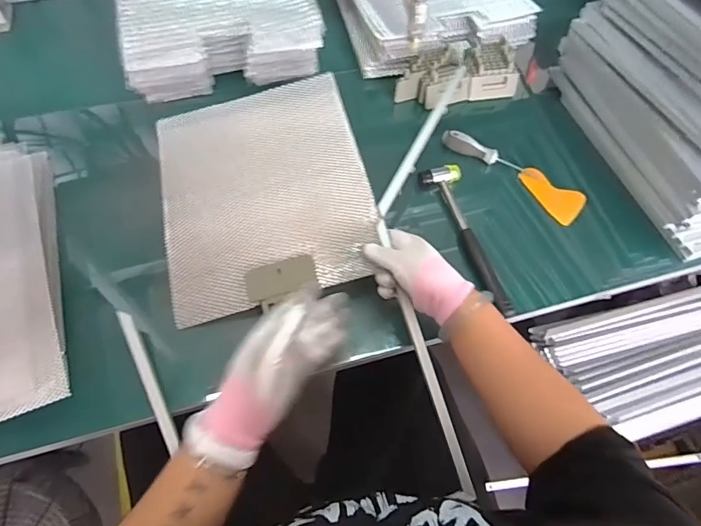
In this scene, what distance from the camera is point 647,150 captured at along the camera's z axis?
2.071 ft

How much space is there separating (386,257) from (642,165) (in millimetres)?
412

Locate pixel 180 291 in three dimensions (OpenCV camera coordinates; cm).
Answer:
(-21.0, 3.5, 56.5)

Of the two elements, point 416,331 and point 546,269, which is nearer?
point 416,331

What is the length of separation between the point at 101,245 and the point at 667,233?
1.050 meters

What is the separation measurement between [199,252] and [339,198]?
0.637 feet

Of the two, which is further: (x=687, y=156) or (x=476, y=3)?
(x=476, y=3)

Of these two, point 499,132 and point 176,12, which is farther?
point 499,132

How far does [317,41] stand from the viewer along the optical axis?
67.2 cm

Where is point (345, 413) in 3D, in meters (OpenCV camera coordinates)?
(-0.008, 0.254, 0.770)

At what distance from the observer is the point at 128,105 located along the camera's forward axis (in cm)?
105.4

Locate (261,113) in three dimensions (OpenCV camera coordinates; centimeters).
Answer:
(-13.2, -22.2, 68.1)

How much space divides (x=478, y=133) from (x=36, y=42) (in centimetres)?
87.0

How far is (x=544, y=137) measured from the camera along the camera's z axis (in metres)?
0.828

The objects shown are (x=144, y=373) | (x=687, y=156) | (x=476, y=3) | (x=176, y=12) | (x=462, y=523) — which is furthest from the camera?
(x=476, y=3)

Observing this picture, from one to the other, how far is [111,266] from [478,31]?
2.895 ft

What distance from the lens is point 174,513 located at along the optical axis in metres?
0.392

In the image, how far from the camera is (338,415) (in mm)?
768

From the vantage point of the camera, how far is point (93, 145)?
102.6 centimetres

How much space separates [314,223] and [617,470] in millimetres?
416

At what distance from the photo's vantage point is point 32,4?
2.711 feet

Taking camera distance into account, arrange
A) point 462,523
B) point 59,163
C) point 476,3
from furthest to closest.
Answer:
point 59,163 → point 476,3 → point 462,523

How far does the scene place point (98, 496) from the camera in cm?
109.9
